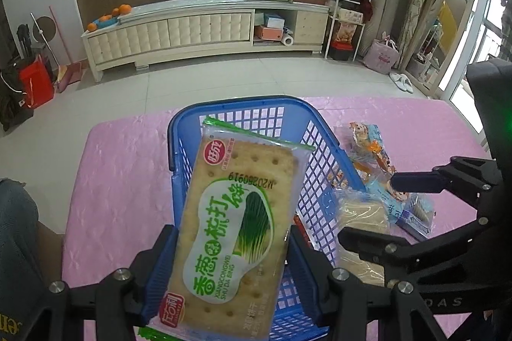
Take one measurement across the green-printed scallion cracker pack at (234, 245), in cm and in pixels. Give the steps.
True size ≈ 5.2 cm
Edge pixels: (179, 230), (284, 260)
Size in the image = √((284 − 179)² + (260 − 230)²) = 109 px
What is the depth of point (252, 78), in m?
1.332
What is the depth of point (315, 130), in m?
0.271
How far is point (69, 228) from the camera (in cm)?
29.3
